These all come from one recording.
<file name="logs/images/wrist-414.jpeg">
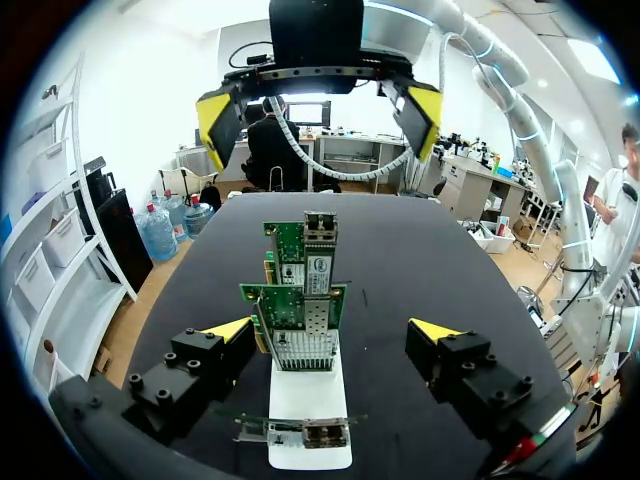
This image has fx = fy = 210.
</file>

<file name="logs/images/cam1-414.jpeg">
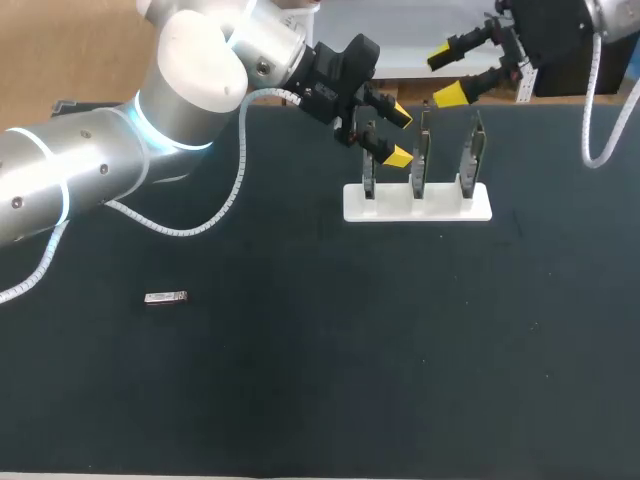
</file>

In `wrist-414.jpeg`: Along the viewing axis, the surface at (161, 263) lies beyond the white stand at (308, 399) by 118 cm.
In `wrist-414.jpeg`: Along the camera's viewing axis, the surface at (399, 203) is 61 cm out.
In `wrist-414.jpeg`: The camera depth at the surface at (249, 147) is 158 cm.
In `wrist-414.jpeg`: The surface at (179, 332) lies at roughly 22 cm from the camera.
